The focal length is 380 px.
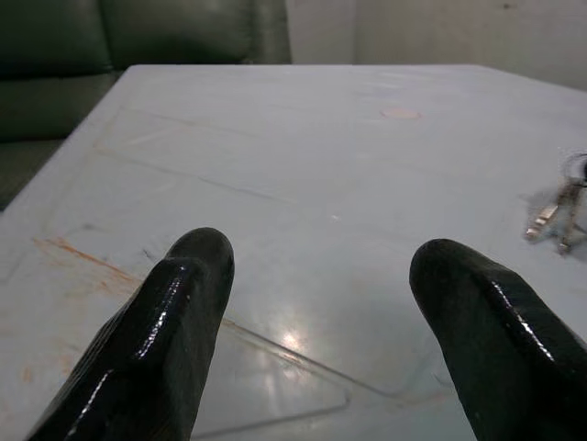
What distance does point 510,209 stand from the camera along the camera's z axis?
273 millimetres

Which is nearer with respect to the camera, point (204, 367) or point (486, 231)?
point (204, 367)

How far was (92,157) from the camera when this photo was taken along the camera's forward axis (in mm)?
352

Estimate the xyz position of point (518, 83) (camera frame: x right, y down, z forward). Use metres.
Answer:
(0.442, -0.267, 0.752)

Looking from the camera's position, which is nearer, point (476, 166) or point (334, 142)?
point (476, 166)

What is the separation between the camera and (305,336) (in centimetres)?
16.9

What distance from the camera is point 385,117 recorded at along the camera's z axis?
477 millimetres

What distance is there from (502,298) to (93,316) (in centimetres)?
17.6

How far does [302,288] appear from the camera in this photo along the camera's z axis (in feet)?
0.646

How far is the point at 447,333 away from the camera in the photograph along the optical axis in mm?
88

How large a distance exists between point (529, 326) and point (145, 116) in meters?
0.485

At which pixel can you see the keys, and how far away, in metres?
(558, 207), 0.273 metres

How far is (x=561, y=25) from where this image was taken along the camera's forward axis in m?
0.828

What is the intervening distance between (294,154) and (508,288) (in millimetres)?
302

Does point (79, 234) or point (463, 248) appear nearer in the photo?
point (463, 248)

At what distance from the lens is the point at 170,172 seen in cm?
32.4

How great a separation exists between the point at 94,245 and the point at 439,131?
0.369 metres

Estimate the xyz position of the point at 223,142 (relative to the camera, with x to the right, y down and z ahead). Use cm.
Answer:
(-7.6, -7.7, 39.0)
